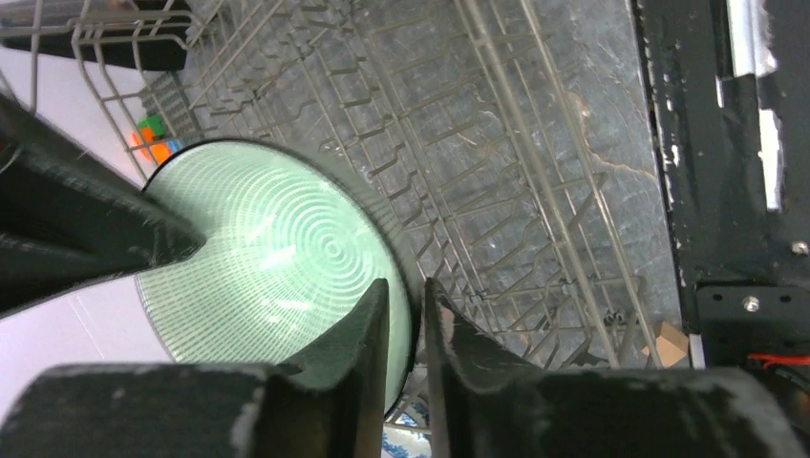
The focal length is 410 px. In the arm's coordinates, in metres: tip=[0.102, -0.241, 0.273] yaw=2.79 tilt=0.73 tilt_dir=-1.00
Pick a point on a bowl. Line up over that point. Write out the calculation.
Bowl: at (277, 258)
Where the gripper would land: (590, 134)
Gap right in the image ≈ -0.057 m
Gap up in the image ≈ -0.003 m
Image right, in the arm's axes = (cos(yaw), sin(yaw)) = (cos(2.79), sin(2.79)) = (-0.939, 0.344)
Image up, in the arm's axes = (-sin(yaw), cos(yaw)) = (-0.344, -0.939)
Move = gap right × image right + gap up × image up = -0.057 × (-0.939, 0.344) + (-0.003) × (-0.344, -0.939) = (0.055, -0.017) m
Target = tip + move = (0.102, -0.241) + (0.055, -0.017) = (0.157, -0.258) m
Distance to move = √(0.055² + (-0.017)²) = 0.058 m
Lined up before moving (within 0.02 m)? 0.058 ≥ 0.02, so no
